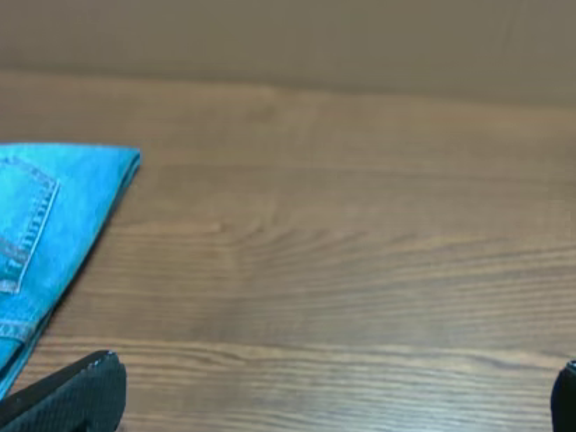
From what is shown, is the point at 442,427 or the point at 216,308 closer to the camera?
the point at 442,427

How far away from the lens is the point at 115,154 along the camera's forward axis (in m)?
0.461

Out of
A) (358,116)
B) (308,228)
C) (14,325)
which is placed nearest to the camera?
(14,325)

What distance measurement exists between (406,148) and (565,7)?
0.252m

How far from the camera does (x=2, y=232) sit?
14.94 inches

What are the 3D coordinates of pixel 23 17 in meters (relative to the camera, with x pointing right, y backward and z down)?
(-0.319, -0.589, -0.241)

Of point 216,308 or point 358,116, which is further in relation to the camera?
point 358,116

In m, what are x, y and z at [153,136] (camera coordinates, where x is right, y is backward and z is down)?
(-0.149, -0.532, -0.090)

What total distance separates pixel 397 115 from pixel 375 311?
29.2 centimetres

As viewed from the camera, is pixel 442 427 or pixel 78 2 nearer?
pixel 442 427

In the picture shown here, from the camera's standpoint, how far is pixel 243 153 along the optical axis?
511mm

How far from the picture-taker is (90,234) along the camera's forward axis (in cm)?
39.9

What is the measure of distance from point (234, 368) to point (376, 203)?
213 mm

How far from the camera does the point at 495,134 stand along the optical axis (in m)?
0.534

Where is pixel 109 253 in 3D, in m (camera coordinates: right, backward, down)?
(-0.152, -0.413, 0.033)

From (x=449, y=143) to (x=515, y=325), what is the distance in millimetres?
246

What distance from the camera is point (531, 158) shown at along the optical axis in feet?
1.643

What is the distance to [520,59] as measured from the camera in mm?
545

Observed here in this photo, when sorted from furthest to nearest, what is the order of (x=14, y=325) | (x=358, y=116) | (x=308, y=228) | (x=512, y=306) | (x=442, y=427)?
(x=358, y=116) → (x=308, y=228) → (x=512, y=306) → (x=14, y=325) → (x=442, y=427)

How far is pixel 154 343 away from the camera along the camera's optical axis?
1.157ft

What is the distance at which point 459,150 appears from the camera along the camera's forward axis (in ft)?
1.679

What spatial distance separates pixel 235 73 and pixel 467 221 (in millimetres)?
358

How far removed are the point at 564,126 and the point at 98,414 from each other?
61.9 cm
